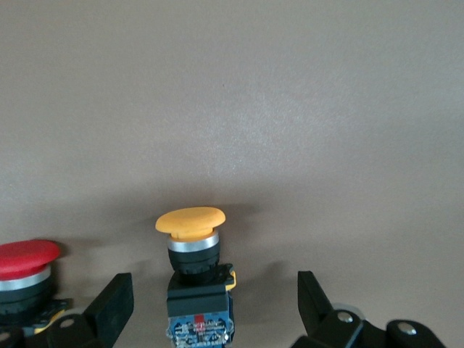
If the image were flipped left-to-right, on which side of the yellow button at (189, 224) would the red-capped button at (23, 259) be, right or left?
right

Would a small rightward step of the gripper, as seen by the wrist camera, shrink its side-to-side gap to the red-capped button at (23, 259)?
no

